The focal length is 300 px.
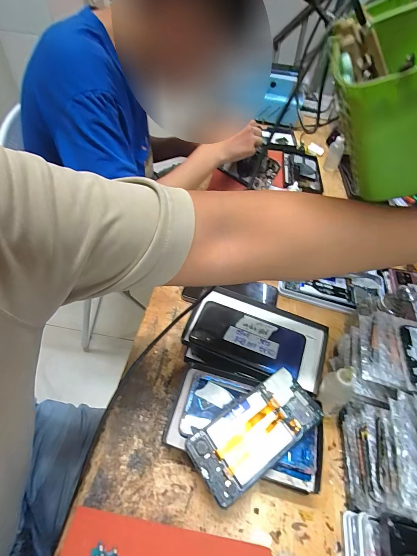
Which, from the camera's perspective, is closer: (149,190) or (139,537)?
(149,190)

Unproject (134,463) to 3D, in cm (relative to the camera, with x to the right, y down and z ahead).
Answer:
(-8.4, 21.1, 33.7)

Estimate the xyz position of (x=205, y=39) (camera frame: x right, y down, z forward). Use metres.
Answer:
(-0.009, -0.615, 0.763)

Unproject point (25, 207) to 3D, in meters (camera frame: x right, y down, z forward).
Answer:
(-0.120, -0.046, 0.195)

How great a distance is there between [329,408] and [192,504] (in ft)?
0.63

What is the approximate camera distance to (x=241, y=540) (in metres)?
0.30

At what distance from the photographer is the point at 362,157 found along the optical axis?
254 mm

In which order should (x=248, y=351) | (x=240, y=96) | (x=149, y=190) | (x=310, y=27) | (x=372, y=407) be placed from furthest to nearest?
(x=310, y=27)
(x=240, y=96)
(x=248, y=351)
(x=372, y=407)
(x=149, y=190)

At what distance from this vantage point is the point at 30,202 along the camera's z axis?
0.20m

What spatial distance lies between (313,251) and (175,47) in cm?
84.1

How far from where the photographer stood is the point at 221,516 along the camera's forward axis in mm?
315

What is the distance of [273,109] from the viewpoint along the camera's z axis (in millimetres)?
887

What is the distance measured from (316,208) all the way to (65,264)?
217 millimetres

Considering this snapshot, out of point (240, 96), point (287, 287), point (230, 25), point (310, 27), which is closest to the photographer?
point (287, 287)

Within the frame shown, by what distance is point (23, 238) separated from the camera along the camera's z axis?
0.654 ft

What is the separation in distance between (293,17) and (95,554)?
1739mm

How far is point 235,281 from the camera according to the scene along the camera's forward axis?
29.5 centimetres

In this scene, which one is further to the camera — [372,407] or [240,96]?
[240,96]

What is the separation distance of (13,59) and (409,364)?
56.04 inches

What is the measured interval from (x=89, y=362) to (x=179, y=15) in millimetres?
1079

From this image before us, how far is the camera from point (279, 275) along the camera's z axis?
294 millimetres

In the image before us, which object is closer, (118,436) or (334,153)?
(118,436)

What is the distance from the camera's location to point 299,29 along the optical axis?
1.16 meters
